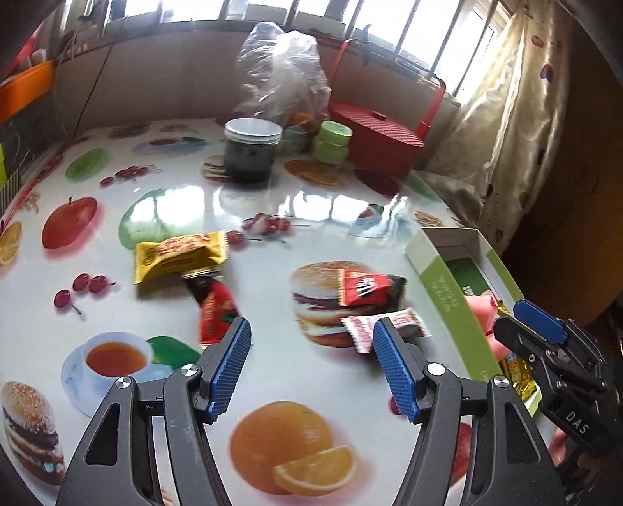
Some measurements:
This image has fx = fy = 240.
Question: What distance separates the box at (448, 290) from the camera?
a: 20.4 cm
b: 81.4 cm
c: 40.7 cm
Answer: a

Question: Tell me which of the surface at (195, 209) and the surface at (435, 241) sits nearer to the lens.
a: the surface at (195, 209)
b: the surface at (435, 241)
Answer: a

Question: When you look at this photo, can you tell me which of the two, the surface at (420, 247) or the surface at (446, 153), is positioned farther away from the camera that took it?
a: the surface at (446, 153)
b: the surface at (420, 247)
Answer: a

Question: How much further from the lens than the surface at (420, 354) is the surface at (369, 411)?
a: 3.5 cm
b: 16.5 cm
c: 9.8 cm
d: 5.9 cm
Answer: d

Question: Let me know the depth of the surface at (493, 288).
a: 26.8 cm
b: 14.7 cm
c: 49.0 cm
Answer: a

